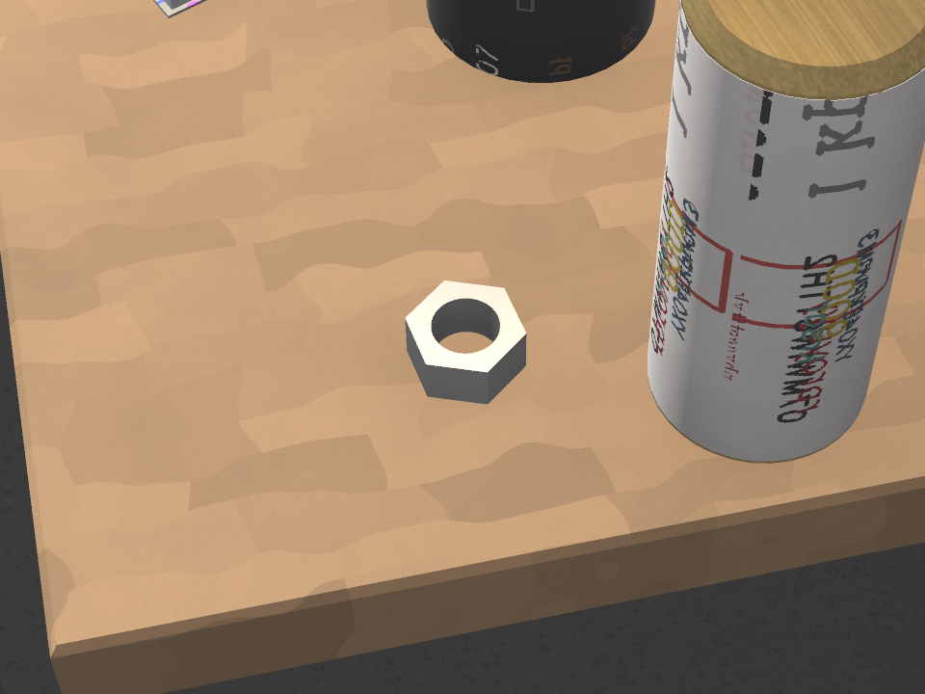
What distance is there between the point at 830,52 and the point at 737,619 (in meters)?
0.93

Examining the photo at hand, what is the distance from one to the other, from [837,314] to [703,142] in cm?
5.7

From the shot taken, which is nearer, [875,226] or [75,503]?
[875,226]

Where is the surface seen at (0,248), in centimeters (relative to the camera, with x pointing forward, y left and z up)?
(57.5, 11.9, 2.5)

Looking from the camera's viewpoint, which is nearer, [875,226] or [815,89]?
[815,89]

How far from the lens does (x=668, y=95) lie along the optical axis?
60.1 centimetres

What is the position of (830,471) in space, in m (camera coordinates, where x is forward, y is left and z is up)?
(0.529, -0.087, -0.029)

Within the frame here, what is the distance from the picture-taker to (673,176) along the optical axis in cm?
47.4

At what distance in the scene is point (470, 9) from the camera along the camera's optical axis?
0.58m

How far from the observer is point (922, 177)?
1.913 feet

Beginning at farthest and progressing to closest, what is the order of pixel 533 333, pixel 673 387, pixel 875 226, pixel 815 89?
pixel 533 333 > pixel 673 387 > pixel 875 226 > pixel 815 89

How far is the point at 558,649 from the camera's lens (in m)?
1.32

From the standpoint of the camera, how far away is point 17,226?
577 millimetres

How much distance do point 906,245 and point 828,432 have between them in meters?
0.07

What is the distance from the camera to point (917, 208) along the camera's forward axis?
57.7 centimetres

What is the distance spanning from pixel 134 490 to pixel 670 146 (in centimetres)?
15.4

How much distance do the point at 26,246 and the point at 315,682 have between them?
76.7cm

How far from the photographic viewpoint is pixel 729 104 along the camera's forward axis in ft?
1.43

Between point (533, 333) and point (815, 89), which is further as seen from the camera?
point (533, 333)

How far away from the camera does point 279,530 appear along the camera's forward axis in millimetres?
522

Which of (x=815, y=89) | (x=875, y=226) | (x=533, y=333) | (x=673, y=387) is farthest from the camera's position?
(x=533, y=333)

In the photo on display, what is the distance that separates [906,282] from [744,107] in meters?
0.14

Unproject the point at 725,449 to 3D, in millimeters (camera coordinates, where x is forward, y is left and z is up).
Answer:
(525, -61, -24)
